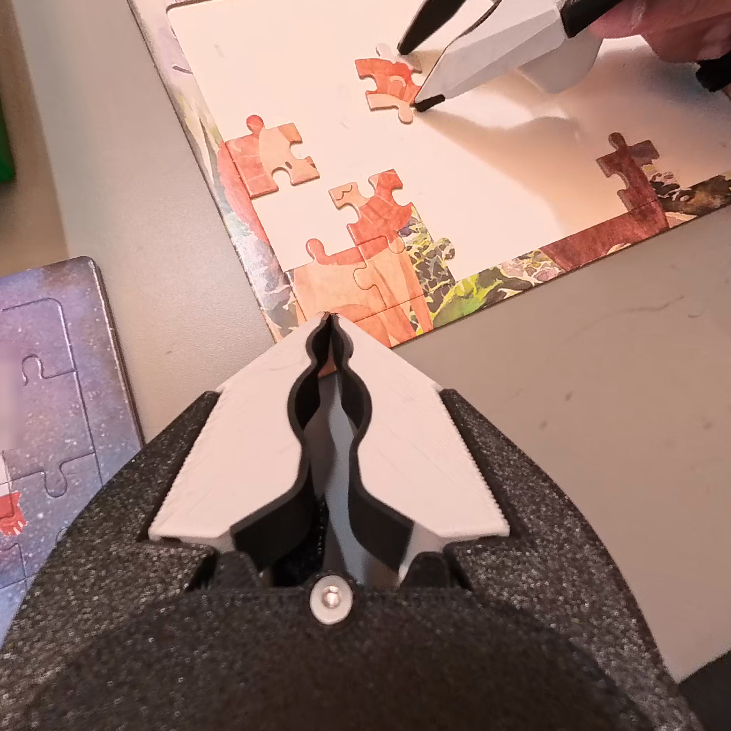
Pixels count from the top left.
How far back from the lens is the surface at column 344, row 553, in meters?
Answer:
0.138 meters
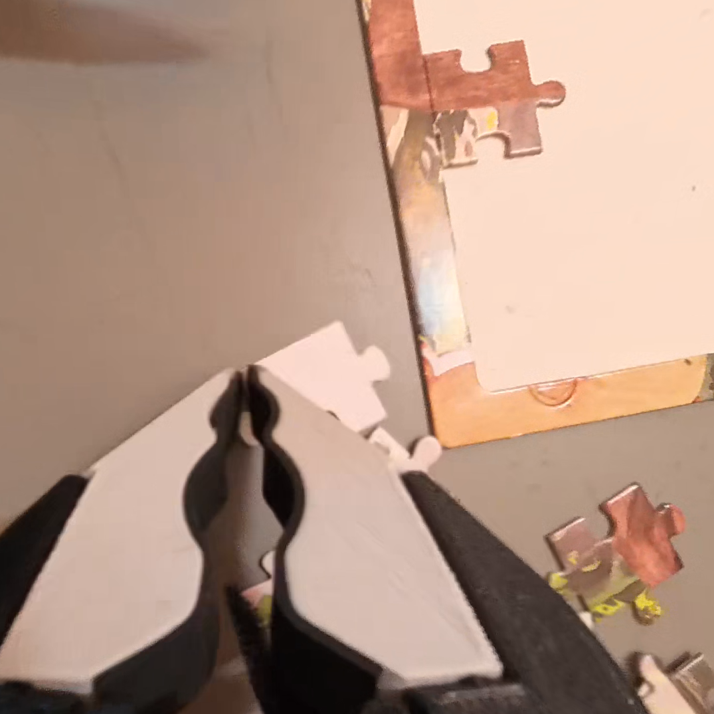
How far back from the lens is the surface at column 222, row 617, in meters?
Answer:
0.142 meters
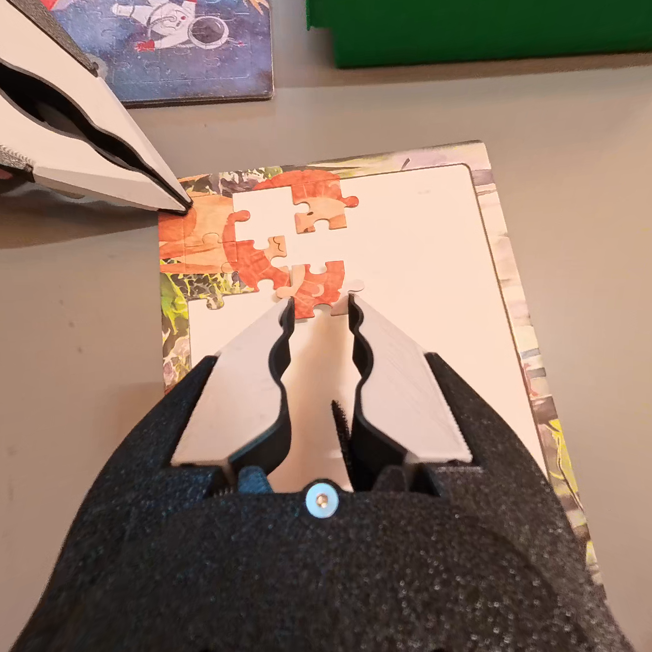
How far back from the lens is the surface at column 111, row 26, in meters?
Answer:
0.192 meters
